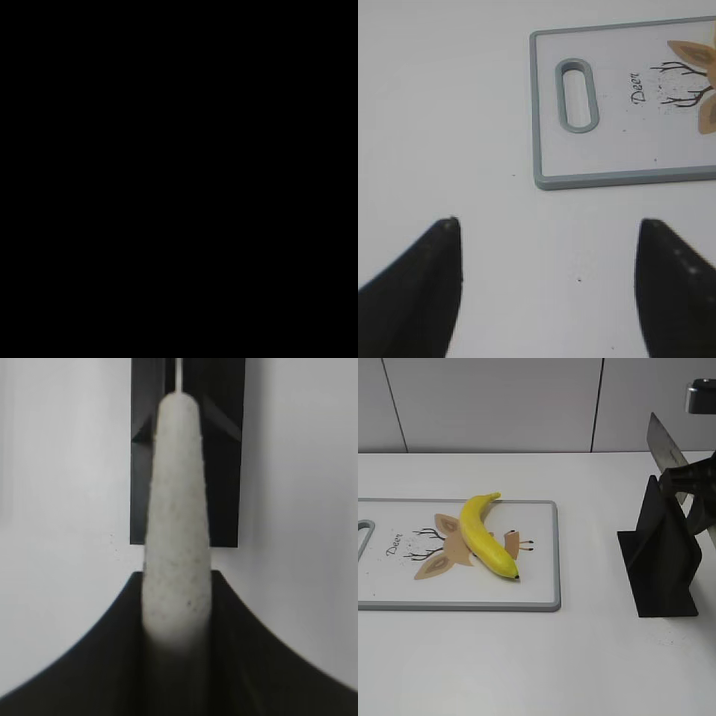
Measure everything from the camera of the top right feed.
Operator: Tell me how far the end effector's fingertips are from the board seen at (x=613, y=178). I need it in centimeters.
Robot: Around 29.9 centimeters
